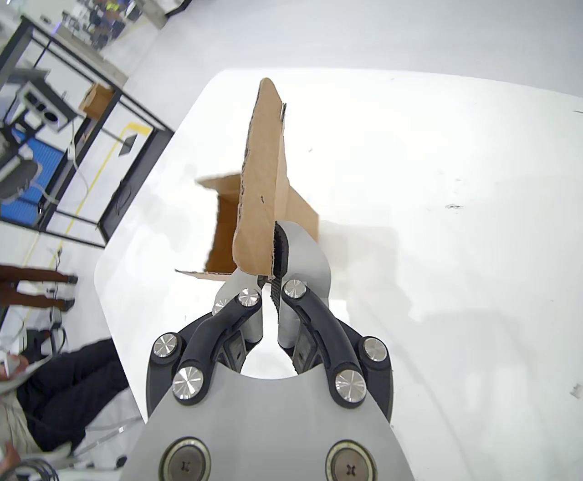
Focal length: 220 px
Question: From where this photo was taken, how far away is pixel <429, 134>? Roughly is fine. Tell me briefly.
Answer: The camera is 0.22 meters from pixel <429, 134>.

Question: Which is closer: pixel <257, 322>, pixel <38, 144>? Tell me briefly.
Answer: It's pixel <257, 322>.

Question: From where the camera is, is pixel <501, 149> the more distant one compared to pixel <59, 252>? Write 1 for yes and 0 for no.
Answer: 0

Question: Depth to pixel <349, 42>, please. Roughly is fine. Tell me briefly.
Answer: The camera is 1.20 meters from pixel <349, 42>.

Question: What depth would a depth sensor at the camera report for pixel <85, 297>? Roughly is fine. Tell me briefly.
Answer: Looks like 1.76 meters.

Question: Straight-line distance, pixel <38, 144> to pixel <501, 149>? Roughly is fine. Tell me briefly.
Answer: ~3.54 meters

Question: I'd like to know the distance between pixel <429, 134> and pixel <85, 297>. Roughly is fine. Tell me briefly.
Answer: I'd say 2.40 meters.

